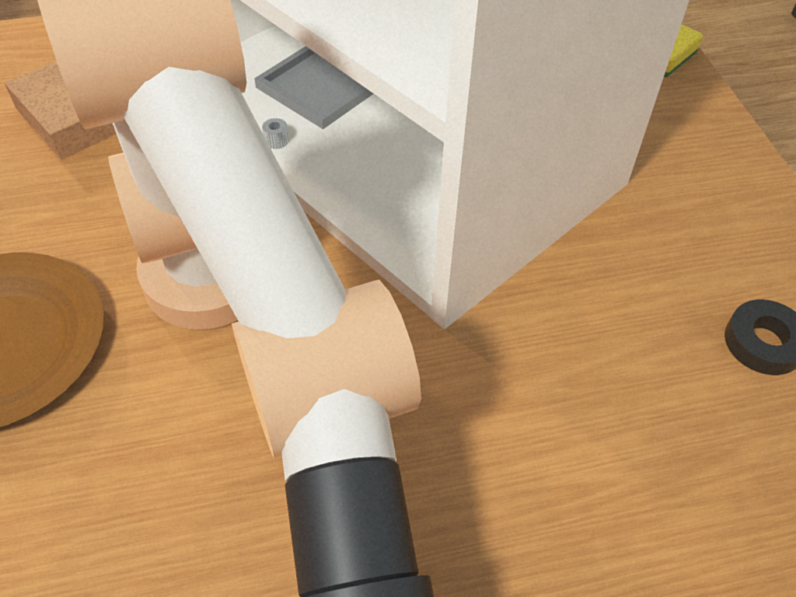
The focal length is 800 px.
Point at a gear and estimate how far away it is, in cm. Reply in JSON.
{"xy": [276, 133], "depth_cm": 82.8}
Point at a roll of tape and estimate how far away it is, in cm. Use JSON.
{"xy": [756, 348], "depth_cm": 69.6}
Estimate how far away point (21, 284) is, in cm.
74.2
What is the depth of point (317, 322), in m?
0.488
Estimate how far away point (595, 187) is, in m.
0.783
